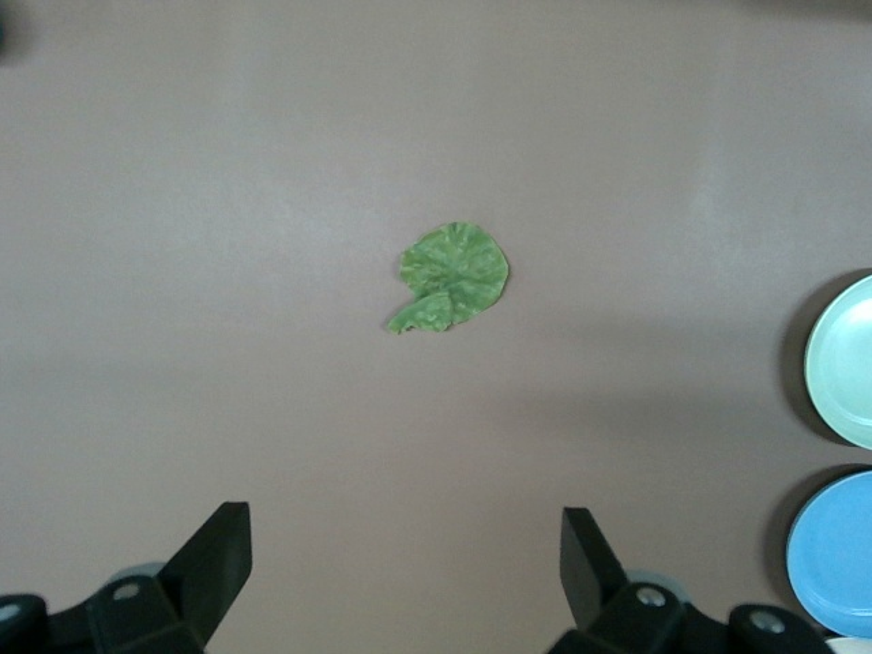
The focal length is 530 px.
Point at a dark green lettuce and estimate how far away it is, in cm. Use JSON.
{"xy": [457, 277], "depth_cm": 58.1}
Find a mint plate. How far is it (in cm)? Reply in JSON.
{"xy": [845, 360], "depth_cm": 56.1}
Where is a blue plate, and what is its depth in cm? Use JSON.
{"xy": [831, 552], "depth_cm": 59.2}
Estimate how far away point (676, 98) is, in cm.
55.6
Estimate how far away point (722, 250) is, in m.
0.570
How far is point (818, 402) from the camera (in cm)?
55.7
